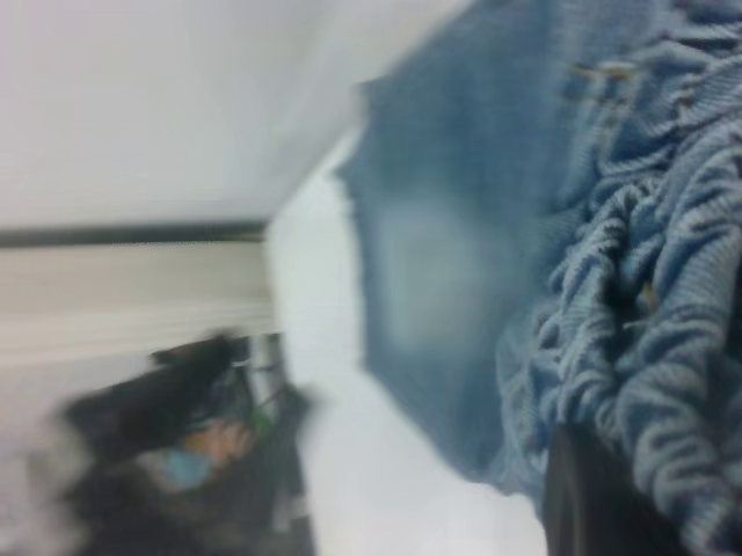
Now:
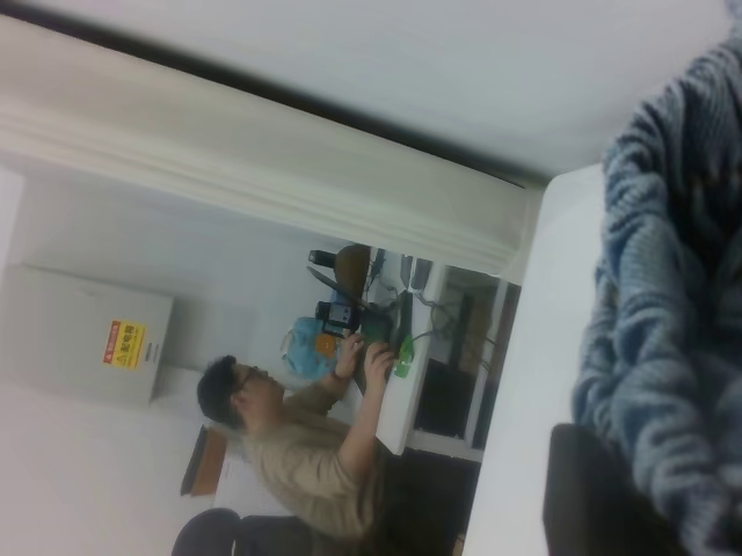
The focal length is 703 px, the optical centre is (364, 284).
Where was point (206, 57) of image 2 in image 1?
out of view
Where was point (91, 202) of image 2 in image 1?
out of view
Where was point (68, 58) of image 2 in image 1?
out of view
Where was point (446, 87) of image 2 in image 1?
[109, 183]
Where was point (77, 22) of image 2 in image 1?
out of view
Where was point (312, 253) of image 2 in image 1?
[149, 358]
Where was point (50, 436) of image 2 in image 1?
out of view
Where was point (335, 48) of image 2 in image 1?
out of view
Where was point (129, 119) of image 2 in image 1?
out of view
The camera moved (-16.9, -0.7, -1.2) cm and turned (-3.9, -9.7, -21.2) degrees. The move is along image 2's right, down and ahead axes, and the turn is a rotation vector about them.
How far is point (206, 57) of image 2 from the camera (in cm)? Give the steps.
Same point in image 1: out of view, so can't triangulate
Estimated depth ≈ 88.3 cm
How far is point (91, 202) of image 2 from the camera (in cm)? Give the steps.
Same point in image 1: out of view, so can't triangulate
Estimated depth ≈ 292.7 cm
